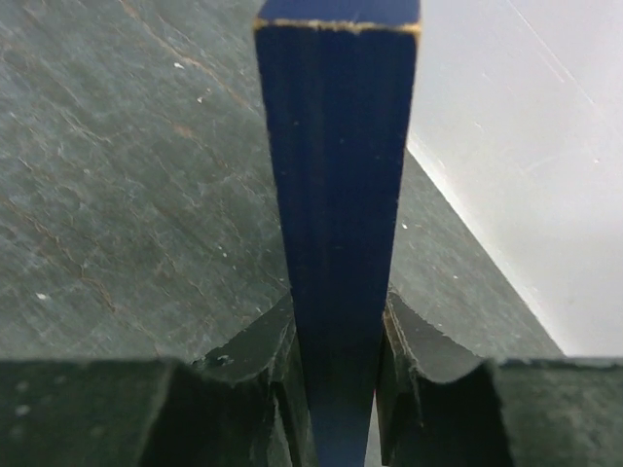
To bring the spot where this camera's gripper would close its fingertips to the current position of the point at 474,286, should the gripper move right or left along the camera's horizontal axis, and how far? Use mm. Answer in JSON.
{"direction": "right", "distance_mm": 216}

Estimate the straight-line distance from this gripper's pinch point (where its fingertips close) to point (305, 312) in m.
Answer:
0.060

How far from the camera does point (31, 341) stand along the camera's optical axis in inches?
10.14

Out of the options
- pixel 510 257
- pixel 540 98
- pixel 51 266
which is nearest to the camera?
pixel 51 266

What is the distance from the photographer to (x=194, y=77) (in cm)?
46.3

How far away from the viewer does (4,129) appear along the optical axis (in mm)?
316

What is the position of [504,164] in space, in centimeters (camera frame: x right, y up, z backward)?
(29.5, 10.5, -61.8)

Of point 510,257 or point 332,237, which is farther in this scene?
point 510,257

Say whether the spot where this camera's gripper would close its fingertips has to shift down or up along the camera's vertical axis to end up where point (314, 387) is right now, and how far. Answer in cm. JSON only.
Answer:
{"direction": "down", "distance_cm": 2.3}

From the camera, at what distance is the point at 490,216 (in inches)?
25.70

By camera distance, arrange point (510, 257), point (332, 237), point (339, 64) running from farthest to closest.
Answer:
1. point (510, 257)
2. point (332, 237)
3. point (339, 64)

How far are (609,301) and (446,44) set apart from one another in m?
0.454

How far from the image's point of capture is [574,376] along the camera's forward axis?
0.031 metres

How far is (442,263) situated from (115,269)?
0.398m

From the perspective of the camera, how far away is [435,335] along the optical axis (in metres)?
0.088

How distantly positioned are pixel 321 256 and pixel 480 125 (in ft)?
2.053

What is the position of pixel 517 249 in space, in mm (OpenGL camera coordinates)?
(327, -26, -640)

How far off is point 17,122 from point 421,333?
35.0cm

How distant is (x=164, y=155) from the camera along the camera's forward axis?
38.4cm

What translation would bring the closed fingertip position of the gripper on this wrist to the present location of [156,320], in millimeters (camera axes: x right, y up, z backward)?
(-119, -44, -154)

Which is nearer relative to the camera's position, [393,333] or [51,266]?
[393,333]

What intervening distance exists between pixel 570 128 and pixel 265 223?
1.476 ft

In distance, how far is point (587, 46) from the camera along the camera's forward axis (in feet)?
1.691

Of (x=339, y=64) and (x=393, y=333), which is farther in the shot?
(x=393, y=333)

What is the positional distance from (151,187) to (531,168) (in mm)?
519

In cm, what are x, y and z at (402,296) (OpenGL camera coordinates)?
(10.4, -7.1, -46.8)

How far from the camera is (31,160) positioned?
12.42 inches
